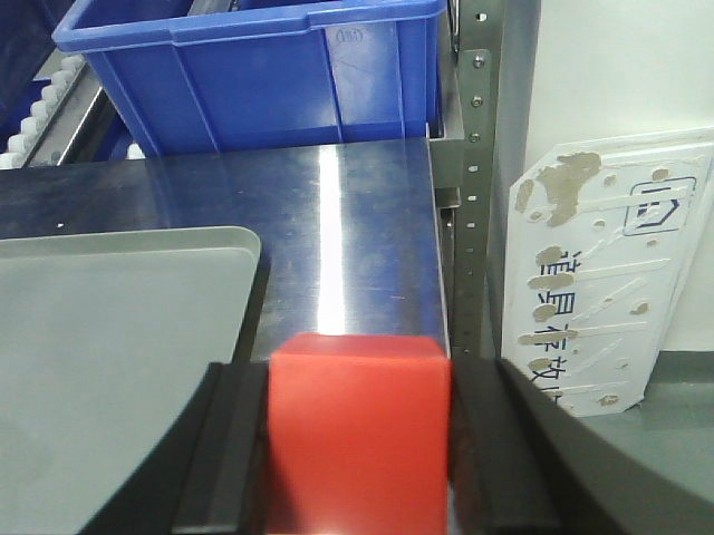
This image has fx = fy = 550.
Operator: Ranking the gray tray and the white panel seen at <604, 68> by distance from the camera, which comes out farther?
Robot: The white panel, it's more distant.
